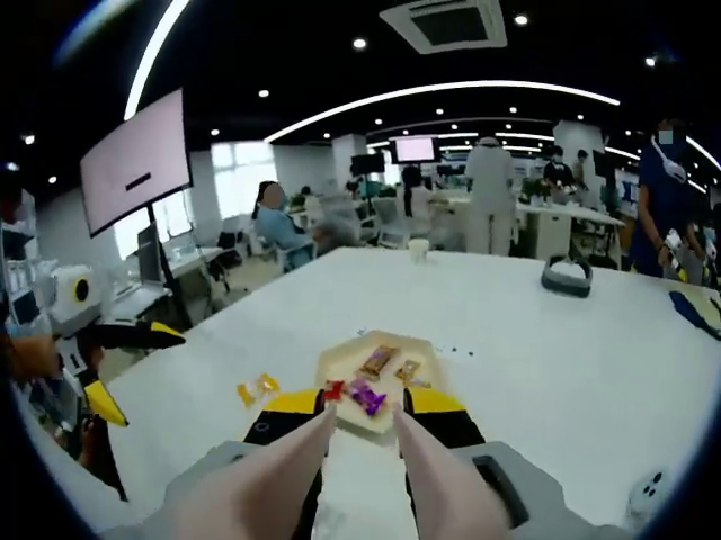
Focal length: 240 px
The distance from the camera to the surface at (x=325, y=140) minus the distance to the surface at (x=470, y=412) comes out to 547.9 cm.
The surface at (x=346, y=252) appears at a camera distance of 109.9 cm.
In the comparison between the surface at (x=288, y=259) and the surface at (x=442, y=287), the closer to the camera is the surface at (x=442, y=287).
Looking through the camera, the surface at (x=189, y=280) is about 203.4 cm away.
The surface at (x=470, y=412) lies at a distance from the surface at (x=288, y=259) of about 183.6 cm.
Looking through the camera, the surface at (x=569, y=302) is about 45.7 cm away.
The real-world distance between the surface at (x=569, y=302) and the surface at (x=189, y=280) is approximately 286.2 cm.
